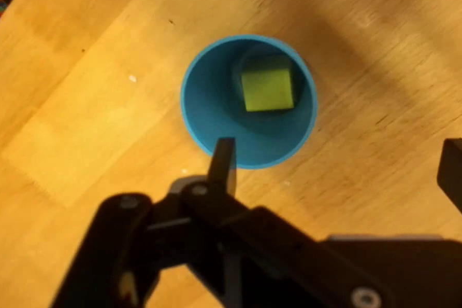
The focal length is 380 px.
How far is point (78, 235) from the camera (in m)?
0.379
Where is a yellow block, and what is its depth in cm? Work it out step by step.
Position in the image: (267, 91)
Edges: (265, 58), (269, 111)
Span in pixels = sqrt((269 - 265)^2 + (111 - 58)^2) = 53 px
Real span: about 3.8 cm
Depth = focal length * real span / span in pixels = 380 * 3.8 / 53 = 27.2 cm
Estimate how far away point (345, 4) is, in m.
0.259
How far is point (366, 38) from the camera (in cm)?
26.4
